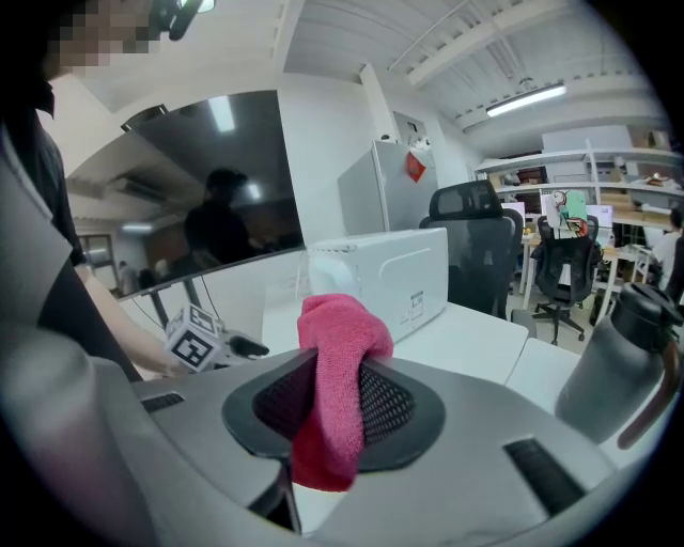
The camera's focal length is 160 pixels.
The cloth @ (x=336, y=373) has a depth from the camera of 86 mm.
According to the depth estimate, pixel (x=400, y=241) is 311 mm from the camera.
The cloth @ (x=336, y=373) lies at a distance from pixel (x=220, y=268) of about 566 mm.
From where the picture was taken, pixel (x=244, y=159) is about 448 mm away.
